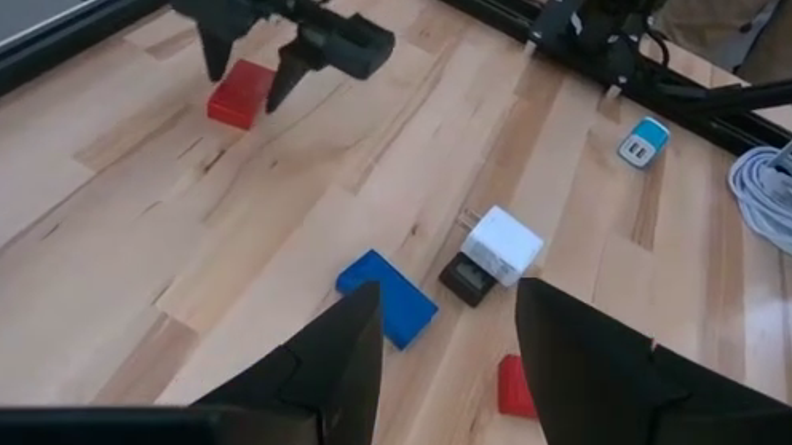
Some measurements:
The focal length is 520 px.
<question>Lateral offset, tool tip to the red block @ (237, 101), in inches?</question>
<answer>Left 5.7 inches</answer>
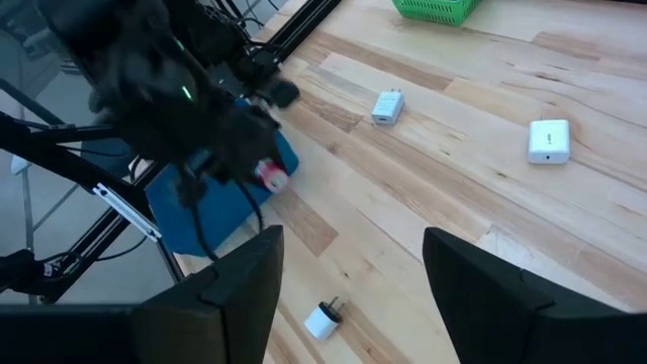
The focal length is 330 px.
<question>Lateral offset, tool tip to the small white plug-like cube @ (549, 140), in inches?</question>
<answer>Right 9.8 inches</answer>
